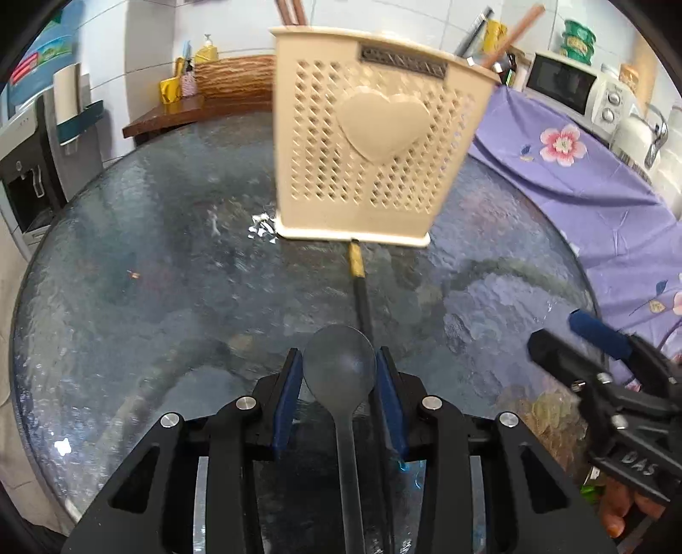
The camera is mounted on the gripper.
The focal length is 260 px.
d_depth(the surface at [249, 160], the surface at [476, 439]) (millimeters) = 237
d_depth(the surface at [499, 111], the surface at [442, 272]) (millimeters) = 437
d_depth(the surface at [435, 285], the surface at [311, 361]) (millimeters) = 69
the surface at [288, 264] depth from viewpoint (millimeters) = 187
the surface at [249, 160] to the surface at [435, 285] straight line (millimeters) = 273
